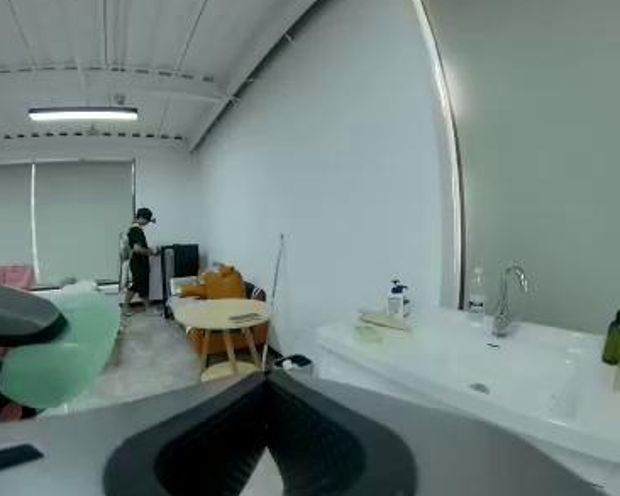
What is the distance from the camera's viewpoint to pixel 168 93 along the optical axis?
2234 millimetres

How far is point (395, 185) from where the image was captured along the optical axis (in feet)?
3.896

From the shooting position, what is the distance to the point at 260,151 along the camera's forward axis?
87.21 inches

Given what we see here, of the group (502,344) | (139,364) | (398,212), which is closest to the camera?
(502,344)

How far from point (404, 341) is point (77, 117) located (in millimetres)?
3316

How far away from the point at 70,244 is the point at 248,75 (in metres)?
3.702

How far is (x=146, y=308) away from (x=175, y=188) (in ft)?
6.671

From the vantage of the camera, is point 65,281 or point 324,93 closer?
point 324,93

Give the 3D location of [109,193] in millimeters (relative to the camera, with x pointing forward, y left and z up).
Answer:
(3384, 3210, 910)

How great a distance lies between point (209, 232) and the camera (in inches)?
140.23

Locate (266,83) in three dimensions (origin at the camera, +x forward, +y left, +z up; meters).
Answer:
(2.058, 0.346, 1.465)

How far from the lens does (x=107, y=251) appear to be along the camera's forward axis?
3398 millimetres

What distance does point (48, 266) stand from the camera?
286.3 centimetres

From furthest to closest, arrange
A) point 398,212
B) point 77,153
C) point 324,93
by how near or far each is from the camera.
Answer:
point 77,153 → point 324,93 → point 398,212

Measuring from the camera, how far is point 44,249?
2831mm

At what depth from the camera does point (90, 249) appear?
10.655ft

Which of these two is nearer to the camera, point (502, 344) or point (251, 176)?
point (502, 344)

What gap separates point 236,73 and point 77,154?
3089 mm

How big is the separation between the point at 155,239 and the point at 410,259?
3916mm

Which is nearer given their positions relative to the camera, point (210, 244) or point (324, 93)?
point (324, 93)

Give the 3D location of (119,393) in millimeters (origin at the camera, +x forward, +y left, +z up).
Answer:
(1453, 1392, -1107)

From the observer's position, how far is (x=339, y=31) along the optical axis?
133.6 cm

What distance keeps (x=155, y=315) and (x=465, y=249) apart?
371.8cm
